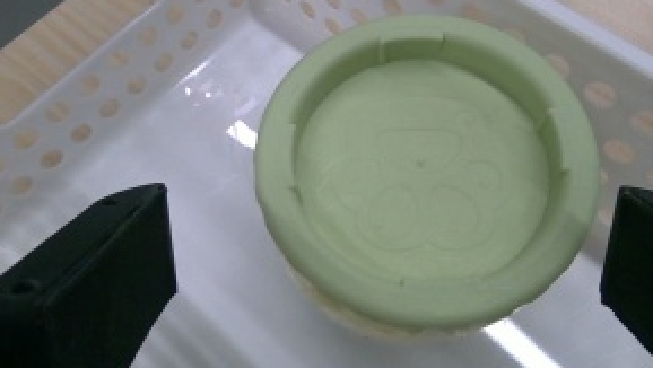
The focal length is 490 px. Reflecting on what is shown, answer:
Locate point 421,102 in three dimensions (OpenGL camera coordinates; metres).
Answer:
(0.025, 0.021, -0.127)

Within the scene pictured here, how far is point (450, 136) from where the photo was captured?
0.403 feet

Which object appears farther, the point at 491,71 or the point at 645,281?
the point at 491,71

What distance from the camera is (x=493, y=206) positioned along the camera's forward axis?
0.115 m

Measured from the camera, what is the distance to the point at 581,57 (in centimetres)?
12.7

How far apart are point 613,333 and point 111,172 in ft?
0.635

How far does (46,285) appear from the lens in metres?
0.062

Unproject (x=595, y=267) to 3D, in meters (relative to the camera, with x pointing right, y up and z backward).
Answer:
(0.095, -0.030, -0.172)

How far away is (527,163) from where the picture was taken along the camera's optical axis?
0.118 metres

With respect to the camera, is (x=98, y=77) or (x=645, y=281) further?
(x=98, y=77)

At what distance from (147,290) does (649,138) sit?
13.0 cm

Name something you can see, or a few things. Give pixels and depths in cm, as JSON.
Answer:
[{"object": "white basket", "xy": [543, 364], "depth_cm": 16.2}]

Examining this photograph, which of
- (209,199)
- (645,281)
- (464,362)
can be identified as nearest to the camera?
(645,281)

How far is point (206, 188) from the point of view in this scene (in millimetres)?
193

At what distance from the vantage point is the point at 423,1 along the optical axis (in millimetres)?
152

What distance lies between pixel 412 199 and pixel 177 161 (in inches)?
4.49

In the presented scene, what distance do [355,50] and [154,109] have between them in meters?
0.112

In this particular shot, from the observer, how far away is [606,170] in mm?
148
